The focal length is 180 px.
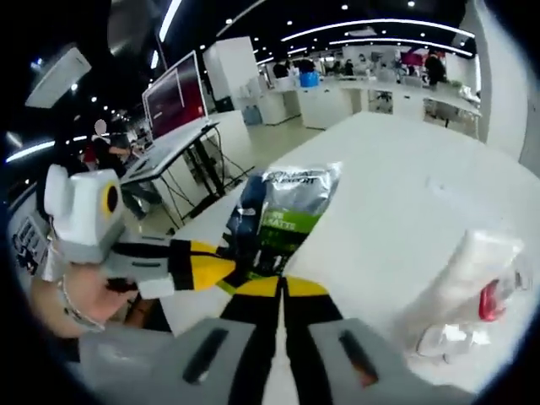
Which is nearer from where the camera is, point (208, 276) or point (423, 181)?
point (208, 276)

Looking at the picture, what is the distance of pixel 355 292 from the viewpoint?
8.22 inches

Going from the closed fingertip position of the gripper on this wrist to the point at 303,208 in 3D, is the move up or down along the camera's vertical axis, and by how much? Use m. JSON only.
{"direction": "up", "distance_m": 0.045}

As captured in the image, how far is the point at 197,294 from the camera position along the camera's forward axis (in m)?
0.261

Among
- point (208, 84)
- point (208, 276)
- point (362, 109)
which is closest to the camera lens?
point (208, 276)

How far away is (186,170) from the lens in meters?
1.637

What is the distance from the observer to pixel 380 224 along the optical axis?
28.4cm

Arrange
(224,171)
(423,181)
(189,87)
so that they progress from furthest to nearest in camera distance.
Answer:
(224,171) > (189,87) > (423,181)

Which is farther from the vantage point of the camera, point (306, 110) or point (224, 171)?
point (306, 110)

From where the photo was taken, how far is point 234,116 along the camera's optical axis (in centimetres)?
184.9

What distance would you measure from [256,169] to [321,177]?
2.134 m

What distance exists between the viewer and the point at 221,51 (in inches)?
116.16

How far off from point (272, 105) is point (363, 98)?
1.838 meters

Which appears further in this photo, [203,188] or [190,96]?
[203,188]

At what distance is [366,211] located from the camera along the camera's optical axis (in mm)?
317

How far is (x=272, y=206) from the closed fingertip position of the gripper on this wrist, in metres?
0.073

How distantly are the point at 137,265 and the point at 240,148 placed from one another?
2.102 m

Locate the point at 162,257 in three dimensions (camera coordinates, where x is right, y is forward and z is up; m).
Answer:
(-0.110, 0.134, -0.056)

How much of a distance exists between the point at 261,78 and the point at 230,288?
418.1 cm

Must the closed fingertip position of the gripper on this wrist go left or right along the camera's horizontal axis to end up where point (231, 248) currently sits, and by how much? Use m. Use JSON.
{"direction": "left", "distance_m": 0.061}

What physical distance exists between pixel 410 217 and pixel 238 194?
0.419m

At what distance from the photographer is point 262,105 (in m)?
3.435

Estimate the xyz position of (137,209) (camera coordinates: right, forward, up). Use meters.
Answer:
(-2.032, 1.951, -0.167)

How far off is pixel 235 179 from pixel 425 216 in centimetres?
206.6

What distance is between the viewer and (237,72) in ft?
11.149

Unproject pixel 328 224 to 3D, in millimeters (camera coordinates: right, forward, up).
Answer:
(93, 319, -50)

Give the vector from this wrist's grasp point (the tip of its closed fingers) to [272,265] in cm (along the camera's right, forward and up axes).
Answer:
(-1.8, 2.6, -0.6)
